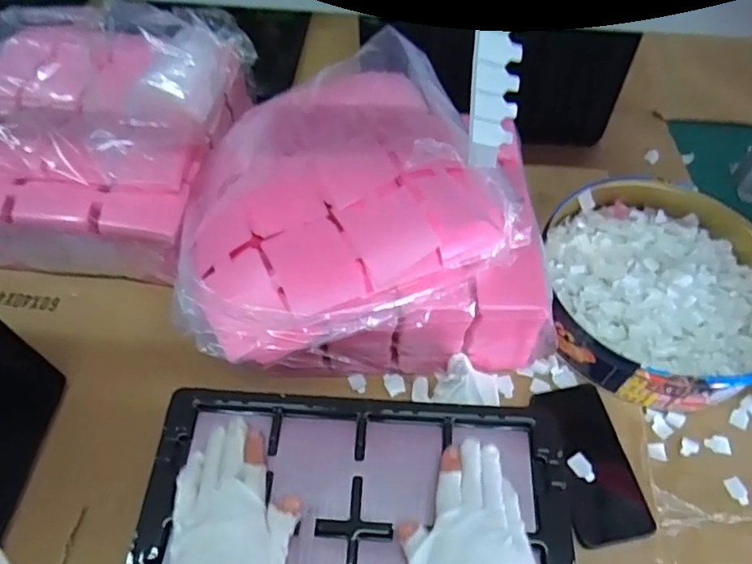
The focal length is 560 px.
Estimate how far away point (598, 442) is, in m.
0.61
